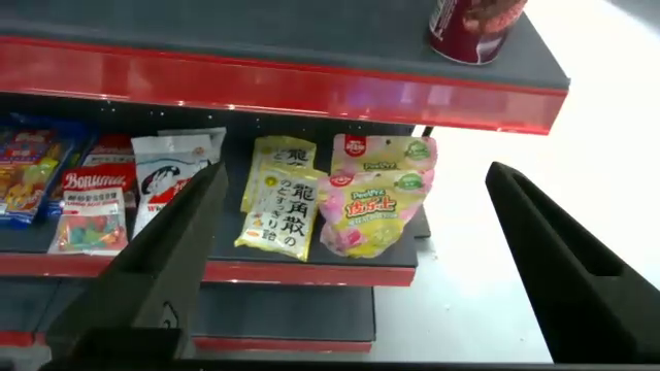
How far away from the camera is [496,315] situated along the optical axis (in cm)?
117.1

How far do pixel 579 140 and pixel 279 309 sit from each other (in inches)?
64.49

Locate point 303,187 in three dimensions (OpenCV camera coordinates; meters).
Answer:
(-0.055, 0.004, 0.685)

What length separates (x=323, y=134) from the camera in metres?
0.78

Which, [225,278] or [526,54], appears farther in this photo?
[225,278]

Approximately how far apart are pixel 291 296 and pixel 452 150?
1.00 metres

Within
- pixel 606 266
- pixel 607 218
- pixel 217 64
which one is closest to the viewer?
pixel 606 266

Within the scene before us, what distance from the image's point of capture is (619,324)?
2.69 inches

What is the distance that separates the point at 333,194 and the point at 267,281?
233 mm

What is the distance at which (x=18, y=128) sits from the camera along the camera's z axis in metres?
0.67

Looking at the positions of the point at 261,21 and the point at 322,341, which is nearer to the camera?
the point at 261,21

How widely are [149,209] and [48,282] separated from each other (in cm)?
59.3

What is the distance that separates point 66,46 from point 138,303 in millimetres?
263

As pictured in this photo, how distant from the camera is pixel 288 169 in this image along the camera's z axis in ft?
2.30

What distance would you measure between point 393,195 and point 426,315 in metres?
0.76

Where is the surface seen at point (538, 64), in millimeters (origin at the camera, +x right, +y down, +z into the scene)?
(181, -106, 297)

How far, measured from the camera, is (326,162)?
75.6 cm

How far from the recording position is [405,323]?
1.11m

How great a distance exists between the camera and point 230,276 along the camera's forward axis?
2.053 ft

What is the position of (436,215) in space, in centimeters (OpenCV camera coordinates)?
(41.8, 12.2, 134.9)

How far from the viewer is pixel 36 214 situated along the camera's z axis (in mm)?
595

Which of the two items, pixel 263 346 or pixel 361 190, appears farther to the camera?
pixel 263 346

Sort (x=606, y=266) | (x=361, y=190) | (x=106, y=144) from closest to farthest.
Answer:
(x=606, y=266), (x=361, y=190), (x=106, y=144)
